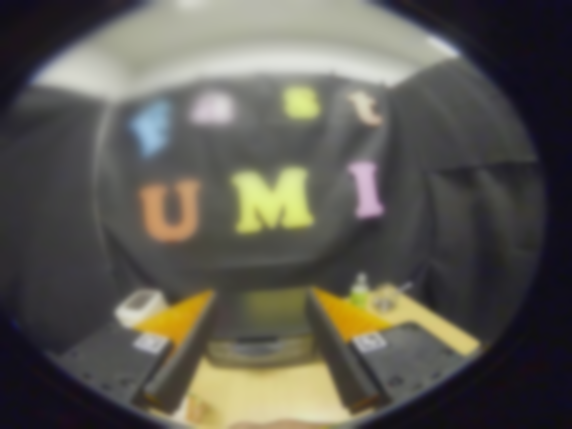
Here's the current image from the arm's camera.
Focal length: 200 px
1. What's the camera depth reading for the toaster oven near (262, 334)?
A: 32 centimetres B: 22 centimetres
A: 32 centimetres
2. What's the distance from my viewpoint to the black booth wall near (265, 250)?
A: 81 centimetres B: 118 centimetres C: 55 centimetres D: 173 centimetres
A: 81 centimetres
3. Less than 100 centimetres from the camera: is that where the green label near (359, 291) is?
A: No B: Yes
B: Yes
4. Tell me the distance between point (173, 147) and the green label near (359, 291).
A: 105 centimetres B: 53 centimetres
A: 105 centimetres
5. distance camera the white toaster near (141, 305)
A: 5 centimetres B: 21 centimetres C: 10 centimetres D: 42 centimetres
D: 42 centimetres
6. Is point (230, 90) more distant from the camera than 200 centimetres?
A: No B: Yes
A: No
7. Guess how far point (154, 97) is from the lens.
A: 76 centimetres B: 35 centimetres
A: 76 centimetres
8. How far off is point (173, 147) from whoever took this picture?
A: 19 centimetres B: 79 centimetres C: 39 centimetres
B: 79 centimetres
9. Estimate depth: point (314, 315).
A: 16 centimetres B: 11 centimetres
B: 11 centimetres
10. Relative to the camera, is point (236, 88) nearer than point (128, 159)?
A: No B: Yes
A: No
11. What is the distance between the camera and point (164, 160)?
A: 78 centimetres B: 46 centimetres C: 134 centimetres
A: 78 centimetres
